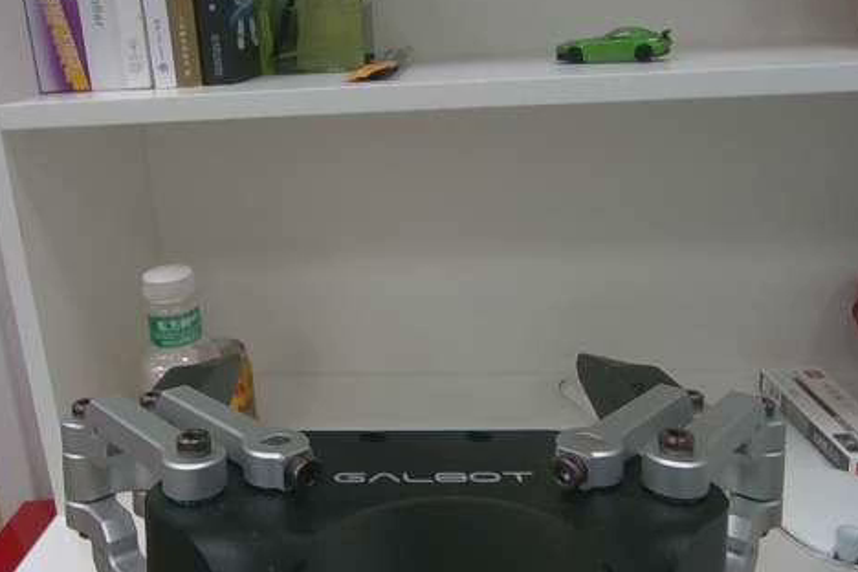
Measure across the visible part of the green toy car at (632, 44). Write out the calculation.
Physical span ≈ 7.7 cm
Opposite edges: (561, 44), (671, 44)
Span in the image = 671 - 561 = 110 px
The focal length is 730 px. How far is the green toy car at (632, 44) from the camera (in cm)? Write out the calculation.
Depth = focal length * physical span / span in the image = 730 * 7.7 / 110 = 51.1 cm
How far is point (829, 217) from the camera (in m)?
0.711
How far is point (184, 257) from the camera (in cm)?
78.7
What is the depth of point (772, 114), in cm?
68.9
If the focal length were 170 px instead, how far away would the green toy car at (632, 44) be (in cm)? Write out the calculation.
Depth = focal length * physical span / span in the image = 170 * 7.7 / 110 = 11.9 cm
